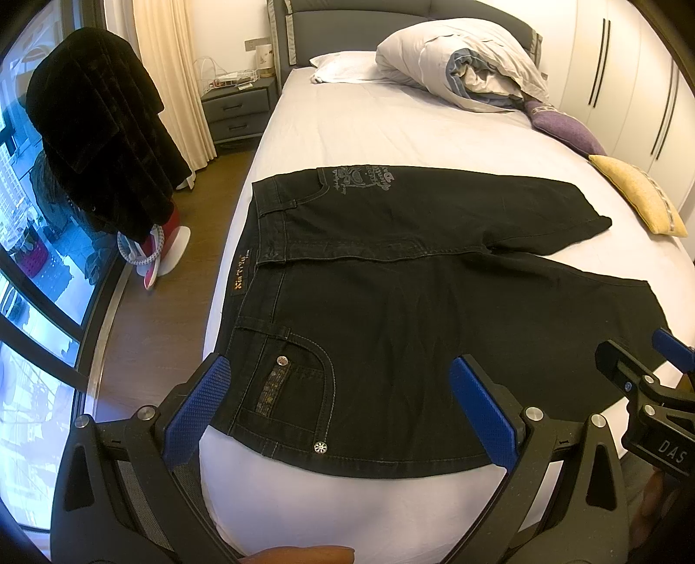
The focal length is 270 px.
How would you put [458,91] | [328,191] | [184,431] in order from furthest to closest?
1. [458,91]
2. [328,191]
3. [184,431]

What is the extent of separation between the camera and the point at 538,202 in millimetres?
388

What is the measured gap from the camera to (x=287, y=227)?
0.336m

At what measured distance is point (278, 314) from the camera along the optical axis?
0.268 m

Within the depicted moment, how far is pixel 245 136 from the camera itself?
1460 mm

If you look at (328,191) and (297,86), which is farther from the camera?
(297,86)

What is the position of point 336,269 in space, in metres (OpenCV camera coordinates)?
(-0.006, -0.014, 0.299)

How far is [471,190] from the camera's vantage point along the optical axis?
39.9 cm

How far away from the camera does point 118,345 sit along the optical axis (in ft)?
2.641

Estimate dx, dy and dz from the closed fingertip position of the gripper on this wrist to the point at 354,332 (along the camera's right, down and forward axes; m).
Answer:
(0.013, 0.015, 0.129)

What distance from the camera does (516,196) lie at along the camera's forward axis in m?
0.394

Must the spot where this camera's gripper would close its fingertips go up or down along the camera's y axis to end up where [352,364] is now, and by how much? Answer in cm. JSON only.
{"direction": "down", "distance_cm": 4.2}

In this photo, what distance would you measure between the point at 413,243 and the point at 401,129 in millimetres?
466

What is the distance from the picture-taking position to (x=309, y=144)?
56.8 cm

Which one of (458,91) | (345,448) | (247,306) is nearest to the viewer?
(345,448)

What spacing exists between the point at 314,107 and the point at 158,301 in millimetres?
954

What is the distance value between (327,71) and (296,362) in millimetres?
1384

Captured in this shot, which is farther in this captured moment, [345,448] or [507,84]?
[507,84]

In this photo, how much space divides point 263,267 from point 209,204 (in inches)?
46.31

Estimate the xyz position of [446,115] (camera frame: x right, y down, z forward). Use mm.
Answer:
(351, -556, 724)

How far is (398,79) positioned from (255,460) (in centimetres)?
139.3

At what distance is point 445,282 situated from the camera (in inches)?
11.55

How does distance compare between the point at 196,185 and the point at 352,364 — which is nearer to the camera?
the point at 352,364

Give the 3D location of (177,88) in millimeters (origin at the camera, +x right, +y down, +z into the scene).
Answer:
(-912, -1072, 982)

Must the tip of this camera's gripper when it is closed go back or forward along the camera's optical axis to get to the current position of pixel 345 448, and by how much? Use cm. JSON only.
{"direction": "forward", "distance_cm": 6.7}

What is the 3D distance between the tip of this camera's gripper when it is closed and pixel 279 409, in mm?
128

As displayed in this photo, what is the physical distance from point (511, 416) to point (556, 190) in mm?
601
